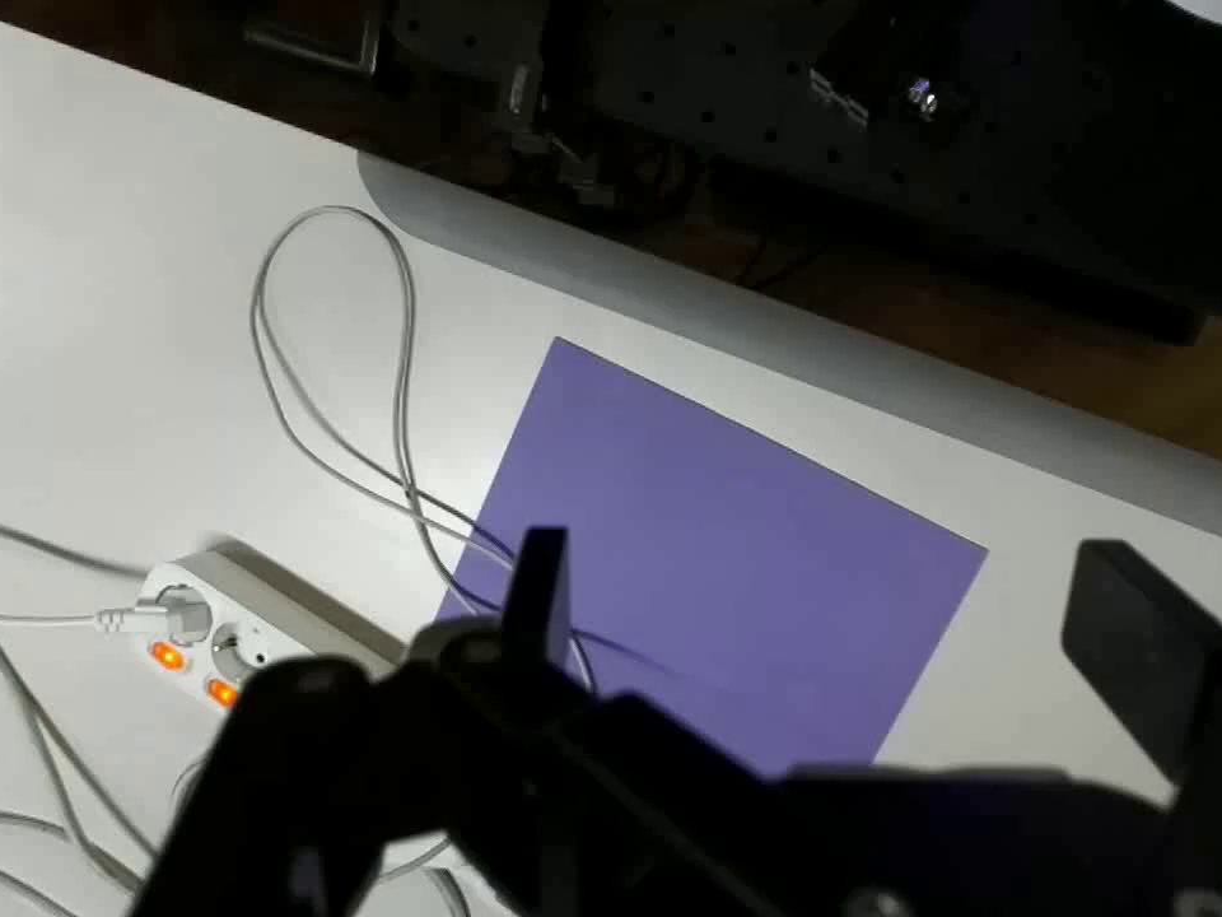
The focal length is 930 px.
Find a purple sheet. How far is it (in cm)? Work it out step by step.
Location: (782, 587)
Edge pixels: (499, 471), (916, 681)
Apparent size = √((916 − 499)² + (681 − 471)²) = 467 px
True size ≈ 25.6 cm
Depth = focal length × true size / apparent size = 930 × 25.6 / 467 = 51.0 cm
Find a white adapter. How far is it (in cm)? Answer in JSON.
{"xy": [279, 622], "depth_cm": 54.1}
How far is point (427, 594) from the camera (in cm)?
55.5
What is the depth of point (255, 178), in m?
0.54
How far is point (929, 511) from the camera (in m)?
0.48
